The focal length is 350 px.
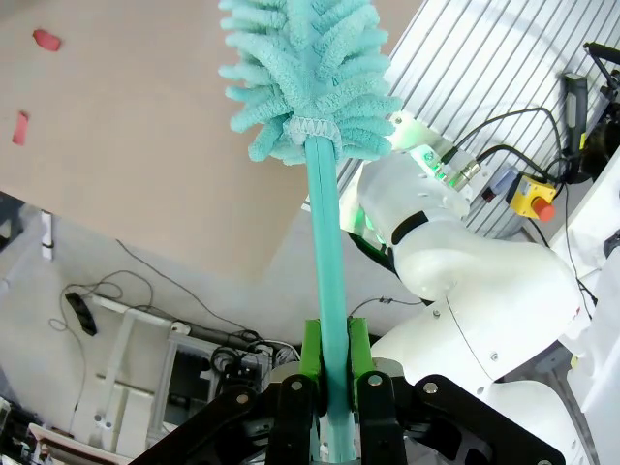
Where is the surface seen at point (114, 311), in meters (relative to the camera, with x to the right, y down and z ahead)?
(-1.139, 0.417, 1.758)

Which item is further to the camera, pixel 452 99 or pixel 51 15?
pixel 452 99

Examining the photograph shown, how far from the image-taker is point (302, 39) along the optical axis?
10.7cm

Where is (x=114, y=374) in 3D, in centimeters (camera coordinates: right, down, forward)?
(-100.3, 68.4, 147.9)

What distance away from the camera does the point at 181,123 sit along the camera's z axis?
38.8 centimetres

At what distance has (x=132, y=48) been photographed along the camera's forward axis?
12.74 inches

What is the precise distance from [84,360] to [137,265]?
1.19 meters

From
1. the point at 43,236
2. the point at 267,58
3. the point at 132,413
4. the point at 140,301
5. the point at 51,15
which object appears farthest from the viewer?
the point at 132,413

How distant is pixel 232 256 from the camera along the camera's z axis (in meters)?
0.52

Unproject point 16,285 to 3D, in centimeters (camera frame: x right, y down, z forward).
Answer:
(-186.4, 29.4, 162.1)

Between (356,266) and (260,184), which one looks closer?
(260,184)

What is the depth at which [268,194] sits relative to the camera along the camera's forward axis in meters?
0.46

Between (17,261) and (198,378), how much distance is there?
128.9 cm

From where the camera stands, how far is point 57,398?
2.47 m

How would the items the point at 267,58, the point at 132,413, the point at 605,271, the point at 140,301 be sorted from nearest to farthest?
the point at 267,58
the point at 605,271
the point at 140,301
the point at 132,413

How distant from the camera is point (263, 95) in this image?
0.12m

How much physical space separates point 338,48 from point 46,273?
7.007ft

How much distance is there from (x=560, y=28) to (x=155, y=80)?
0.67m

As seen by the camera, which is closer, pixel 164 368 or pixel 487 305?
pixel 487 305

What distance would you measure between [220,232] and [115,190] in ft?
0.53

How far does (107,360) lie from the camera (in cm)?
204.2

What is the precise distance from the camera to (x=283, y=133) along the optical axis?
0.12 m

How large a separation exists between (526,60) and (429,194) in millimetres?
327
